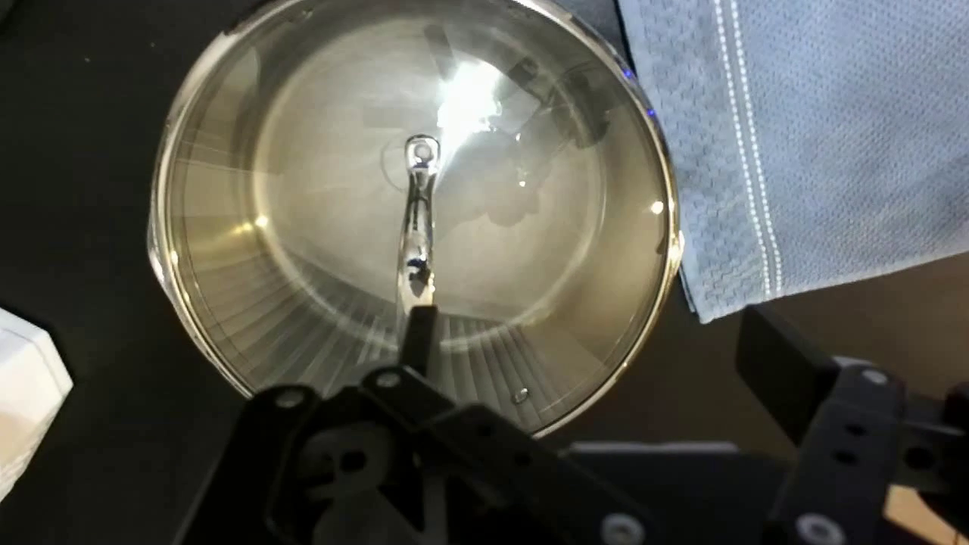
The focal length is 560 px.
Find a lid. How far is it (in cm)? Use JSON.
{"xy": [341, 76], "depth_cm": 34.7}
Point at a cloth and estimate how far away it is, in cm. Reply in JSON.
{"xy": [808, 91], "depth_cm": 35.9}
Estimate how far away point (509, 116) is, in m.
0.361
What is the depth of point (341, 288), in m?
0.397
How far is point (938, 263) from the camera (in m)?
0.415
